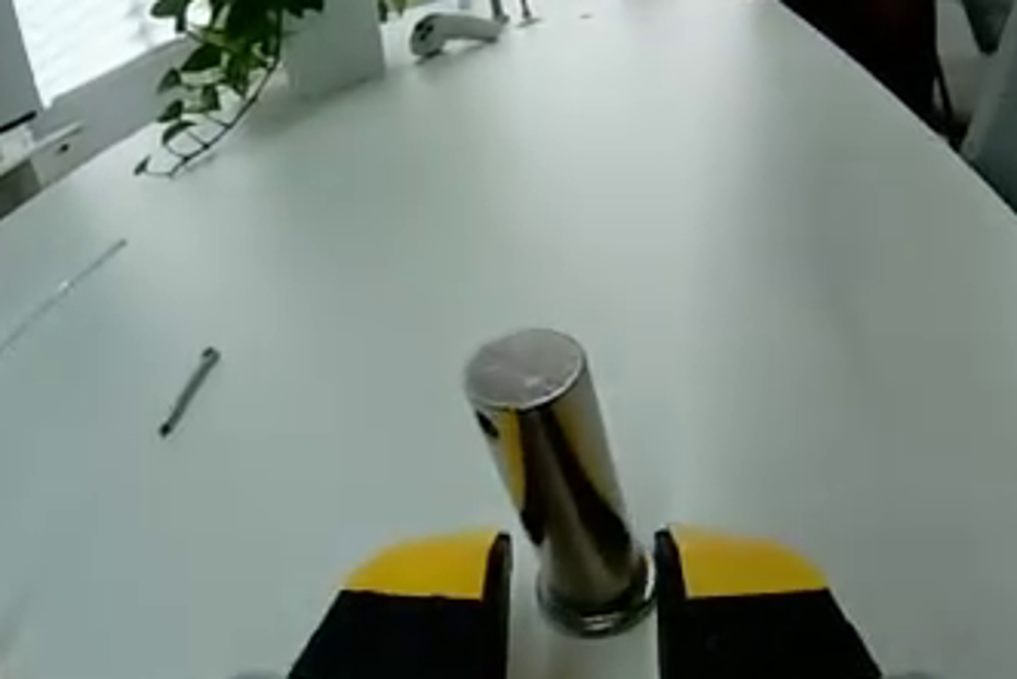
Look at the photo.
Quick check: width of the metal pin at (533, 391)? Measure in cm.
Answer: 1.8 centimetres
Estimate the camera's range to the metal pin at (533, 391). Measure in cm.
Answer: 9.5 centimetres
